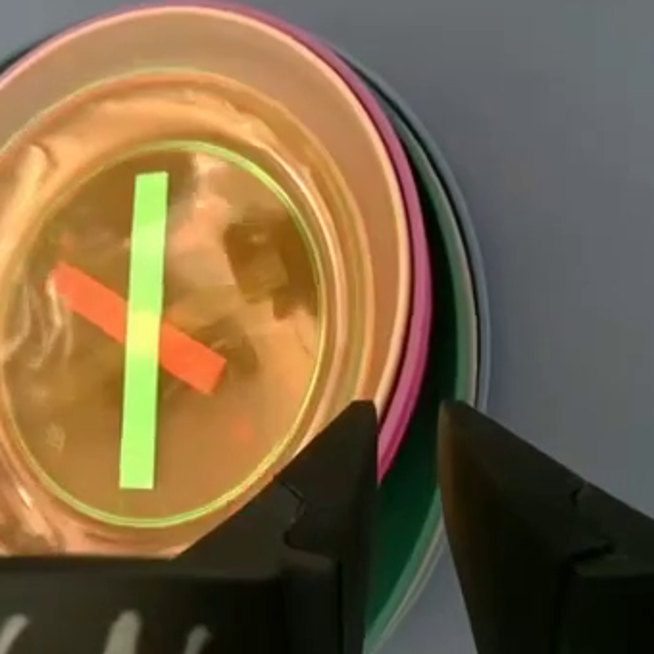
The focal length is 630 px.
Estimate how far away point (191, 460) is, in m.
0.182
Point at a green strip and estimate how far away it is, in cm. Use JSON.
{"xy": [139, 439], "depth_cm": 18.9}
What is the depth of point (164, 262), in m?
0.195
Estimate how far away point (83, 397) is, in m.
0.198
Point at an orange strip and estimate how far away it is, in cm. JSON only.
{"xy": [189, 360], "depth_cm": 18.8}
